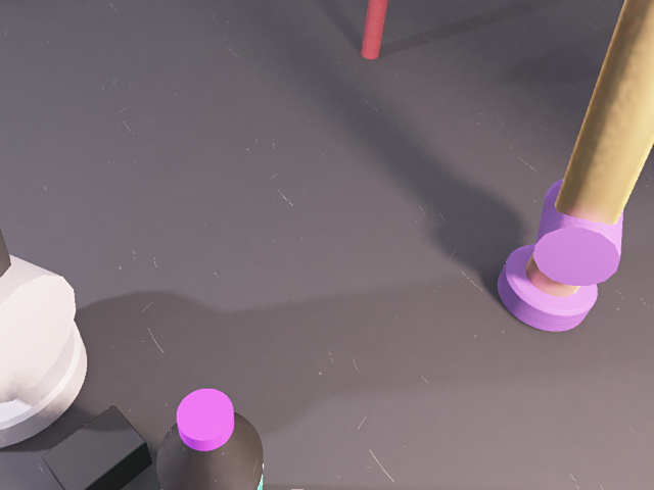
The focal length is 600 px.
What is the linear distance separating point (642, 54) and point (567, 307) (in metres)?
0.26

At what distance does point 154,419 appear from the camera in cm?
50.8

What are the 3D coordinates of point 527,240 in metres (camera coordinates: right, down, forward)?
(0.235, -0.005, 0.698)

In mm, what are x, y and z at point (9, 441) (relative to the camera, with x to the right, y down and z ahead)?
(-253, 157, 474)

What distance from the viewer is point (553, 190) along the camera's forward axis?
0.58 metres

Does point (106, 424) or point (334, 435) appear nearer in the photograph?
point (106, 424)

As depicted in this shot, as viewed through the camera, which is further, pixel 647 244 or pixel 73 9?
pixel 73 9

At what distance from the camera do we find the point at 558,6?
1.14m

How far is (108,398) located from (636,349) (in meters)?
0.51

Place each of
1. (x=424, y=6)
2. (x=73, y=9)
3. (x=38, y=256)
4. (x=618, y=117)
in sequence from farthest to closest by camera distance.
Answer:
1. (x=424, y=6)
2. (x=73, y=9)
3. (x=38, y=256)
4. (x=618, y=117)

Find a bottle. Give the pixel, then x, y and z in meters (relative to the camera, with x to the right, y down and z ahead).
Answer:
[209, 447], at (-0.063, 0.109, 0.319)

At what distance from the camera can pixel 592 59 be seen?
1.01 m

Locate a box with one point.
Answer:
(99,454)

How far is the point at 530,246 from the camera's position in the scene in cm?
64.1

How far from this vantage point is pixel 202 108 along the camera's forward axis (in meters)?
0.81

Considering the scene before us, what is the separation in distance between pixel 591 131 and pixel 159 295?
1.384 feet

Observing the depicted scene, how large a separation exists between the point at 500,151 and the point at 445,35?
1.031 feet

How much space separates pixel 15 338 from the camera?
1.396 ft

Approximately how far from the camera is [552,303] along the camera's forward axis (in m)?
0.59
